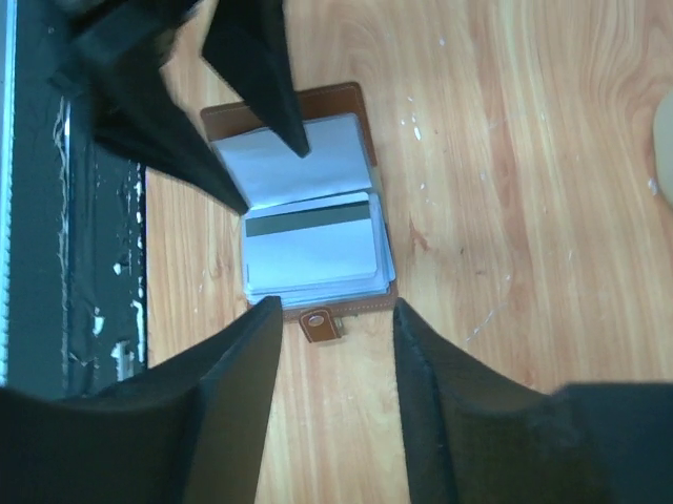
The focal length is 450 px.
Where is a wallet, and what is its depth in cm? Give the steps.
Pixel: (317, 252)
Endpoints: (241, 230), (381, 199)
Apparent span = sqrt((381 - 241)^2 + (230 - 199)^2) = 143 px
True span ≈ 9.7 cm
Depth = focal length * true span / apparent span = 450 * 9.7 / 143 = 30.5 cm
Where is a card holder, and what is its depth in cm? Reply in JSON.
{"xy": [229, 120], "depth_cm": 29.3}
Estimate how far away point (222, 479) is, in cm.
7.4
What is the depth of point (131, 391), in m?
0.072
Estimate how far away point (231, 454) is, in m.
0.079
